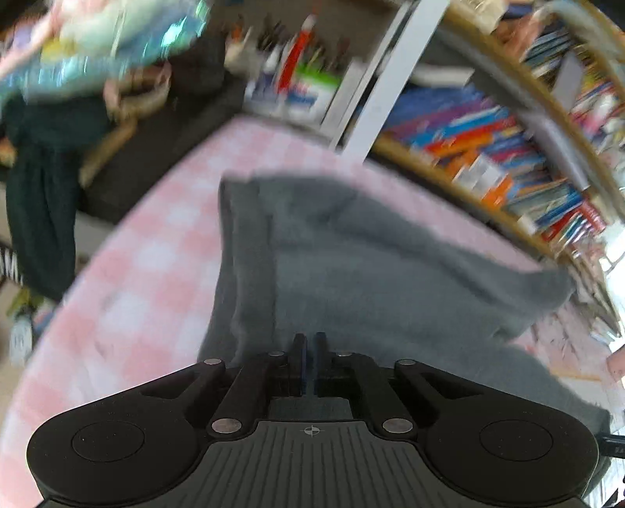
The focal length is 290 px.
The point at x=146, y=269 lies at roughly 17.6 cm from the camera.
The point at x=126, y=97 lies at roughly 24.5 cm from the camera.
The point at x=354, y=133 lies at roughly 43.7 cm from the camera.
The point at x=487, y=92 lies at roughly 43.5 cm from the camera.
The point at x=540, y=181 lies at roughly 52.2 cm from the camera.
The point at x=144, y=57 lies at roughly 20.6 cm from the camera.
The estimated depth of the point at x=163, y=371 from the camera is 13.9 cm.
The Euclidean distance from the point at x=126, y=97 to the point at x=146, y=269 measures 23.8 cm.
